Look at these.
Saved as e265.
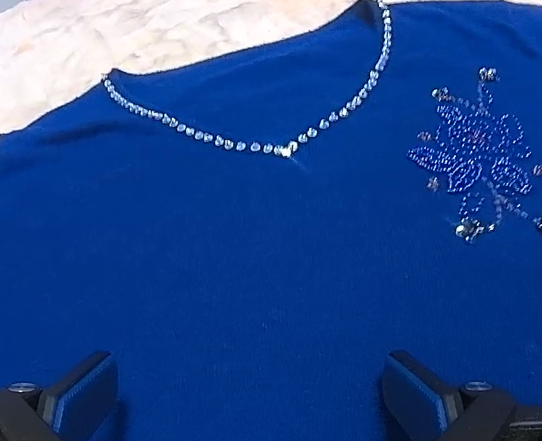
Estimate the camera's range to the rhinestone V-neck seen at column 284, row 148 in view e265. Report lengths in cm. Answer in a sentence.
It's about 25 centimetres away.
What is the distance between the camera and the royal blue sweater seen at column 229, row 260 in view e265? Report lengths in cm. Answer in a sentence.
The depth is 21 centimetres.
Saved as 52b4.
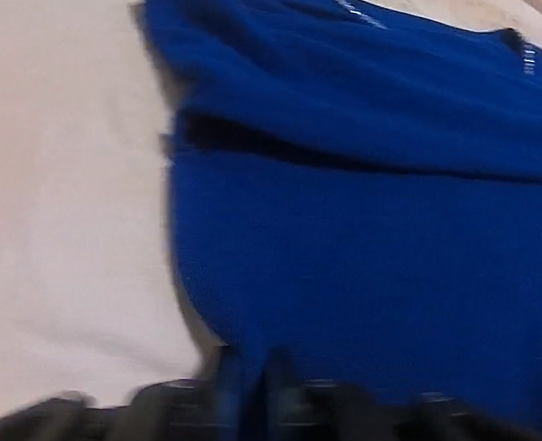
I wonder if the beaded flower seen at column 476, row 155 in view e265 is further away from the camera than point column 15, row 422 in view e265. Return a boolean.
True
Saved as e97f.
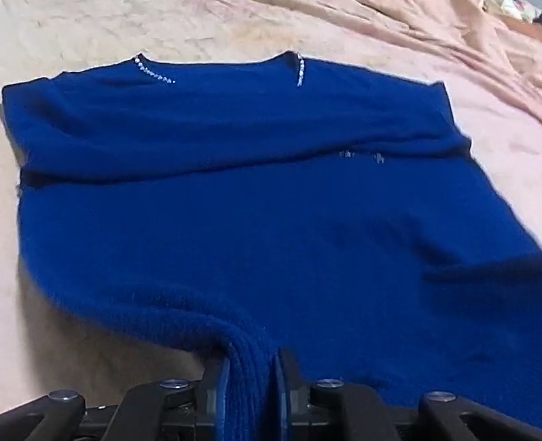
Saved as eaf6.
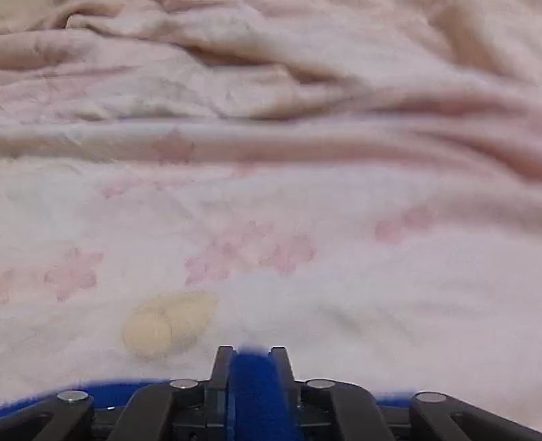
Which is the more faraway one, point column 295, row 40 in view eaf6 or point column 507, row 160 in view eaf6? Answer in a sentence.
My answer is point column 295, row 40 in view eaf6.
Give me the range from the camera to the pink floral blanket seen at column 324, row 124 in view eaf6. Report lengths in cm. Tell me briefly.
25 centimetres, roughly.
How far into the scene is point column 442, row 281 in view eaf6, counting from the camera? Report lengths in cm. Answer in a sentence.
The depth is 19 centimetres.
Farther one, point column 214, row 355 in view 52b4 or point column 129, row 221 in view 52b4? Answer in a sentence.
Point column 129, row 221 in view 52b4 lies farther out.
